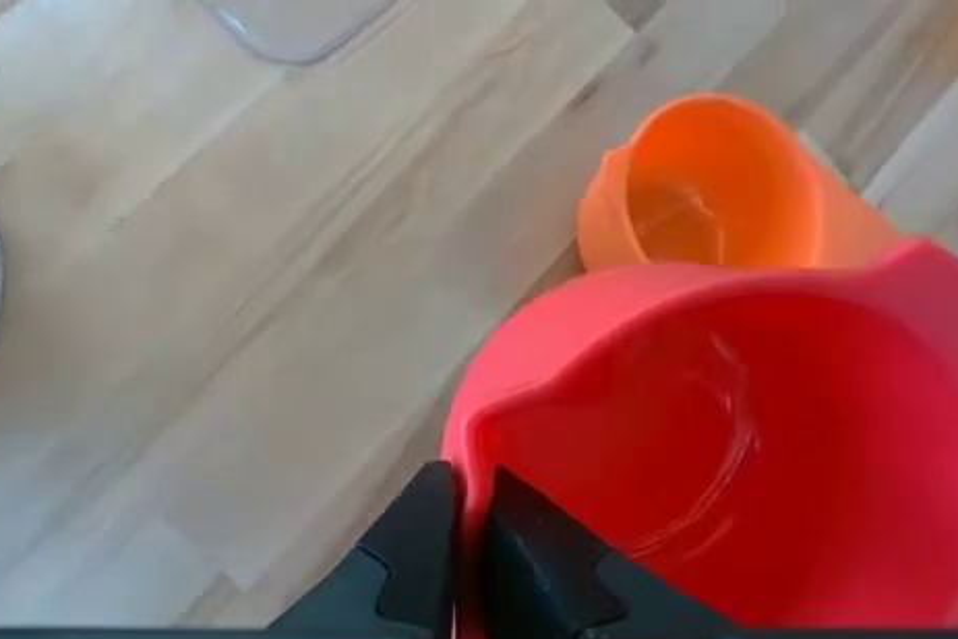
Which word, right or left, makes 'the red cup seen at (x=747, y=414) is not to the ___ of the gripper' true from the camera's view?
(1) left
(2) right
1
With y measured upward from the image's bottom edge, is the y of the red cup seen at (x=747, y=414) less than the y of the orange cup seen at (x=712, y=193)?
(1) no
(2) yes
2
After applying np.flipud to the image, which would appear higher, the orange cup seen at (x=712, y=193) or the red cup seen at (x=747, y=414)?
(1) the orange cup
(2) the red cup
2
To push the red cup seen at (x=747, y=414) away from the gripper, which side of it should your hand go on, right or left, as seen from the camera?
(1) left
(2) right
1
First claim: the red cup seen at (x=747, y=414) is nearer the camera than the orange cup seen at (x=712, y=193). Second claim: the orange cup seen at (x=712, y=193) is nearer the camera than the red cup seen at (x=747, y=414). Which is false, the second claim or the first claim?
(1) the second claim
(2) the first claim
1
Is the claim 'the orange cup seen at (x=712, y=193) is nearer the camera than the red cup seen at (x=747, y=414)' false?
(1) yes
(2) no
1
